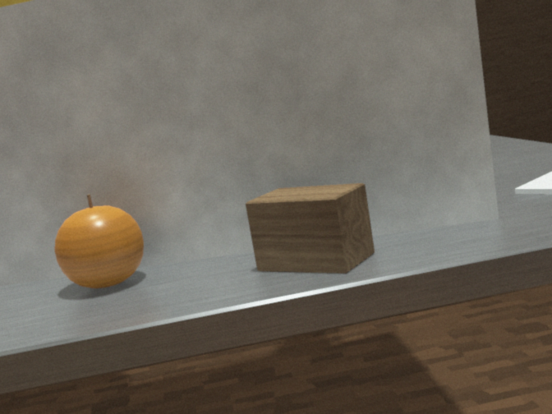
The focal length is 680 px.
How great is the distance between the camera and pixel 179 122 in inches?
20.49

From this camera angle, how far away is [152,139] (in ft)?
1.723

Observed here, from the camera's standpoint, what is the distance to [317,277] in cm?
44.3

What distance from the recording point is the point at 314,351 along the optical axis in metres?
2.020

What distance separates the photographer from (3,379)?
40.0 centimetres

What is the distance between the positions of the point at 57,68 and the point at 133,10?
76 millimetres

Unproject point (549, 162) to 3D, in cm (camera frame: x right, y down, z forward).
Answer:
(27.6, -4.5, 69.5)

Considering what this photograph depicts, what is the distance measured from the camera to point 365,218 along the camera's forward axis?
18.28 inches

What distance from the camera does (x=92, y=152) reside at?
0.532m

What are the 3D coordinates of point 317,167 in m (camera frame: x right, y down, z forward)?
(0.032, -0.030, 0.517)

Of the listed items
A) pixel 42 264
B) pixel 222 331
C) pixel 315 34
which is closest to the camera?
pixel 222 331

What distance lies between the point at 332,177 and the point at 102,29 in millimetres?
208

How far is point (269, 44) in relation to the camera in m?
0.502

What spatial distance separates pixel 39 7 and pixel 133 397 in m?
1.565

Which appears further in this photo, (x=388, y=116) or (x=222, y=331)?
(x=388, y=116)

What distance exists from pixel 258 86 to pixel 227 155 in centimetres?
5.8

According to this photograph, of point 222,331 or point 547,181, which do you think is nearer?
point 222,331
